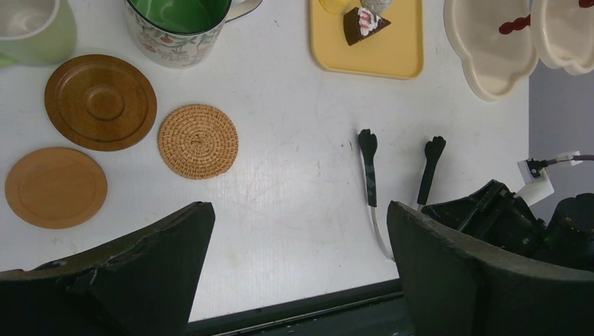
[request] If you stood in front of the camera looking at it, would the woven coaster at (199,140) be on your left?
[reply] No.
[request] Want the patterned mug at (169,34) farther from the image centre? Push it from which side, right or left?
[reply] Right.
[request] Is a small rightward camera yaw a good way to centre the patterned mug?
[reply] No.
